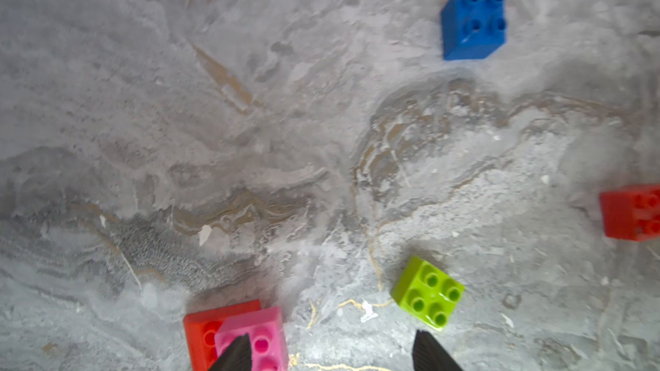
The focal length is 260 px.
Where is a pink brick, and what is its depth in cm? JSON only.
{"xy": [261, 323], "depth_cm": 13.1}
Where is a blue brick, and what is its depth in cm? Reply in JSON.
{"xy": [472, 14], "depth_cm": 15.5}
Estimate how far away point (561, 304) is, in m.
0.184
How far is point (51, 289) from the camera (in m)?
0.157
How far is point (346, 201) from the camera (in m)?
0.171
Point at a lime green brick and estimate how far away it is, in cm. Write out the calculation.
Position in the image: (426, 293)
Opposite edges: (413, 315), (441, 271)
Size in the image = √((441 - 413)² + (315 - 271)²) = 52 px
Actual size ≈ 3.0 cm
Depth = focal length · actual size / size in the image = 260 · 3.0 / 52 = 15.0 cm
